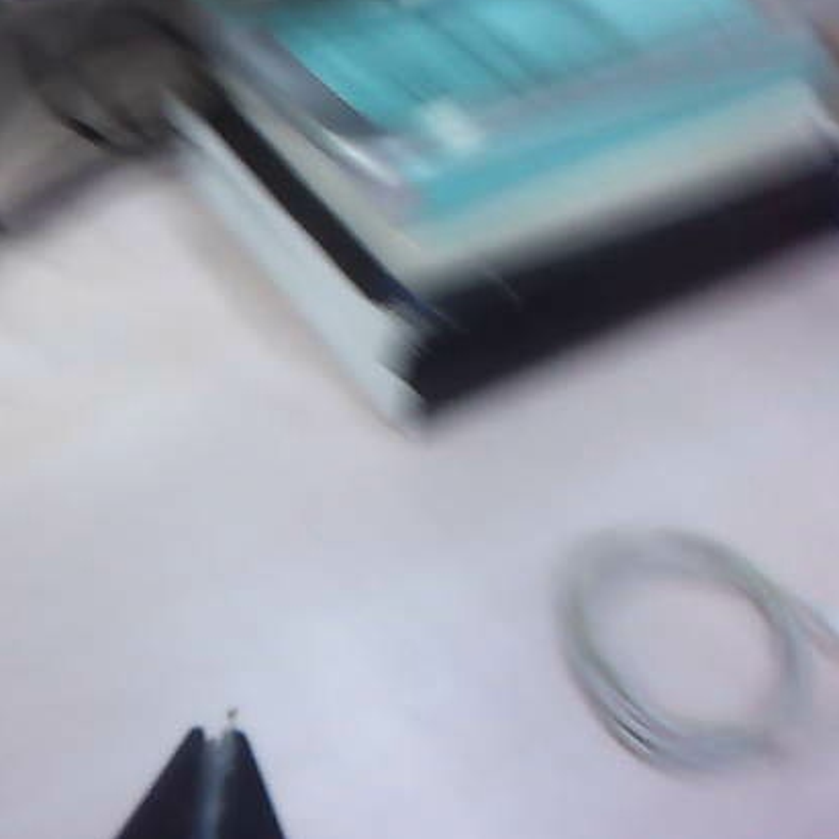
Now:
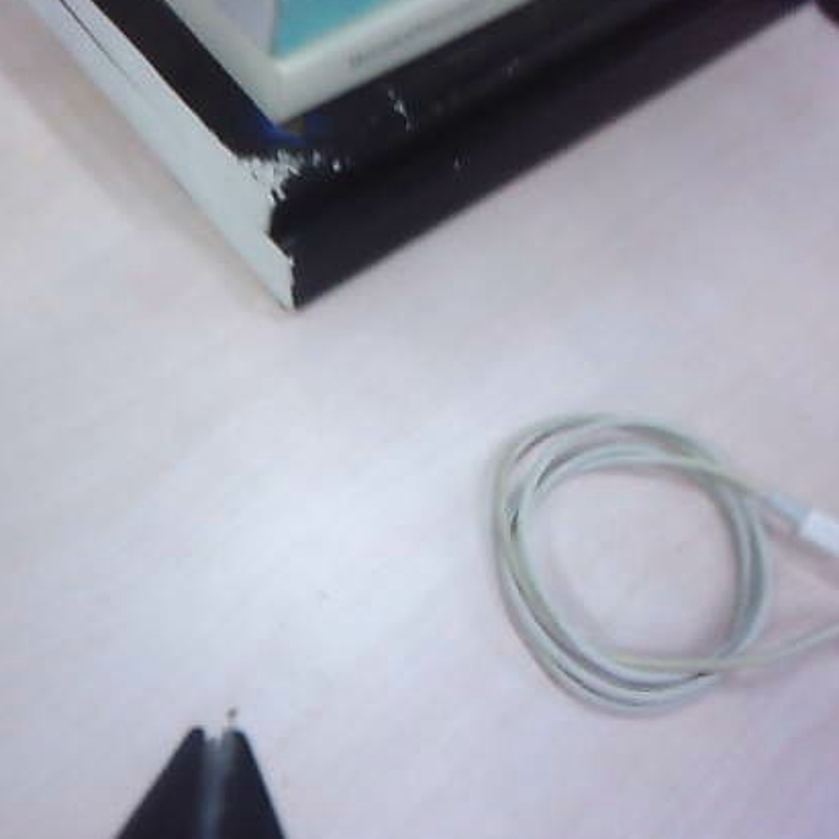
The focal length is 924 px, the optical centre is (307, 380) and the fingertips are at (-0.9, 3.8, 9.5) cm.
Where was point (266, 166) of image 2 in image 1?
[388, 307]
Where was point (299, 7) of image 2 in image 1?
[424, 199]
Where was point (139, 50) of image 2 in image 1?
[300, 225]
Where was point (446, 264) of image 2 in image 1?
[535, 411]
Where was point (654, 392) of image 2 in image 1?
[710, 521]
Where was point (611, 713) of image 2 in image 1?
[662, 766]
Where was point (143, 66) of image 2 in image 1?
[302, 238]
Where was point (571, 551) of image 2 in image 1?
[636, 634]
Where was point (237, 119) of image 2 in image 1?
[369, 274]
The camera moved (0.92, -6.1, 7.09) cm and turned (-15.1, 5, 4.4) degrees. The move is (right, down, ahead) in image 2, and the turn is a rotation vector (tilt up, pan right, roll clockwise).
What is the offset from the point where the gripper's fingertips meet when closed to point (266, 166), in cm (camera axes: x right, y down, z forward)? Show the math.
In image 1: (388, 307)
Lens distortion: small
Corrected for the turn = (388, 307) rotated by (15.1, -5, -4.4) degrees = (293, 48)
Shift in y = 48 - 166 = -118 px
Pixels from centre = 48 - 380 = -332 px
Depth = (focal length * move down - pixels from centre * move ahead) / shift = (924 * (-6.1) - (-332) * 7.09) / (-118) = (-5636.4 - (-2353.88)) / (-118) = -3282.52 / (-118) = 27.8 cm
Right of the camera = (x - centre x) * depth / focal length = (266 - 307) * 27.8 / 924 = -1.2 cm
Down from the camera = (y - centre y) * depth / focal length = (166 - 380) * 27.8 / 924 = -6.4 cm
From the fingertips = (right, down, depth) - fingertips = (-1.2, -6.4, 27.8) - (-0.9, 3.8, 9.5) = (-0.3, -10.2, 18.3) cm
Between the fingers? no
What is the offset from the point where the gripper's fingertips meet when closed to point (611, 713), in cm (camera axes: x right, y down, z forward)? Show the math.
In image 1: (662, 766)
Lens distortion: small
Corrected for the turn = (662, 766) rotated by (15.1, -5, -4.4) degrees = (569, 474)
Shift in y = 474 - 713 = -239 px
Pixels from centre = 474 - 380 = 94 px
Depth = (focal length * move down - pixels from centre * move ahead) / shift = (924 * (-6.1) - 94 * 7.09) / (-239) = (-5636.4 - 666.46) / (-239) = -6302.86 / (-239) = 26.4 cm
Right of the camera = (x - centre x) * depth / focal length = (611 - 307) * 26.4 / 924 = 8.7 cm
Down from the camera = (y - centre y) * depth / focal length = (713 - 380) * 26.4 / 924 = 9.5 cm
From the fingertips = (right, down, depth) - fingertips = (8.7, 9.5, 26.4) - (-0.9, 3.8, 9.5) = (9.6, 5.7, 16.9) cm
Between the fingers? no
